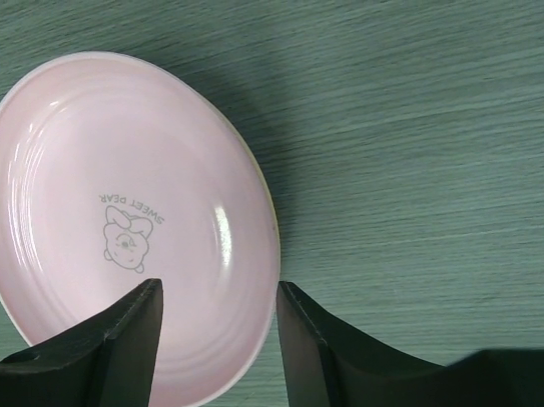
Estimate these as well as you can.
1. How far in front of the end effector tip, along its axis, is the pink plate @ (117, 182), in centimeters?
9 centimeters
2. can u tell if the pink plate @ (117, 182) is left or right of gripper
left
